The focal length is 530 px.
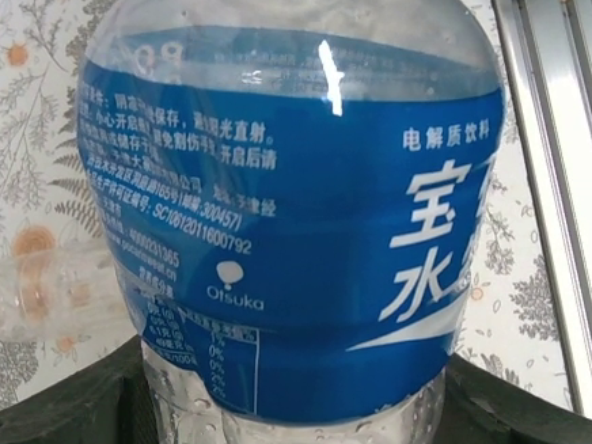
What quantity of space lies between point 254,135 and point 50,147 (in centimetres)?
42.9

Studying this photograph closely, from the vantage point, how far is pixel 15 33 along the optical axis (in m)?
0.468

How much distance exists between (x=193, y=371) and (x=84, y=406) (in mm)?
23

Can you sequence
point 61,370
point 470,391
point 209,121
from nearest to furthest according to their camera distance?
point 209,121, point 470,391, point 61,370

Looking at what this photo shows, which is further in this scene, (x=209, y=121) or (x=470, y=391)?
(x=470, y=391)

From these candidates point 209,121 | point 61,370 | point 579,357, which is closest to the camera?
point 209,121

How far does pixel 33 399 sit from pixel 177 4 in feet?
0.223

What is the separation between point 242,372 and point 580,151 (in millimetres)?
347

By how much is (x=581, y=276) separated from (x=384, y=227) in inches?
12.70

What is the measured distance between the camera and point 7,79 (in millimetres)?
459

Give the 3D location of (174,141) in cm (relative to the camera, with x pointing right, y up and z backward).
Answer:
(-1.4, 0.9, -6.1)

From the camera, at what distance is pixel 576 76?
1.188 ft

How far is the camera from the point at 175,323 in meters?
0.073

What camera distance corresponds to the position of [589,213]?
13.42 inches

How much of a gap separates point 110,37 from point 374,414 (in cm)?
6.2

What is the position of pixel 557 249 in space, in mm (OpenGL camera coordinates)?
(166, -18, -340)

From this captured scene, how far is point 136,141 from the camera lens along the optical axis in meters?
0.064

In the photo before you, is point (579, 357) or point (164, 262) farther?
point (579, 357)

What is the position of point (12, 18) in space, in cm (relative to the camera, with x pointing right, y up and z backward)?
(-24.8, 17.8, -47.2)

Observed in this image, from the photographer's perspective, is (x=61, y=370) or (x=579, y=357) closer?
(x=579, y=357)

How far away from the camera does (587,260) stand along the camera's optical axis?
1.099 feet

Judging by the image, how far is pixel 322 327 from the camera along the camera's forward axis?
64 mm

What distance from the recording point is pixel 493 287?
1.122 ft
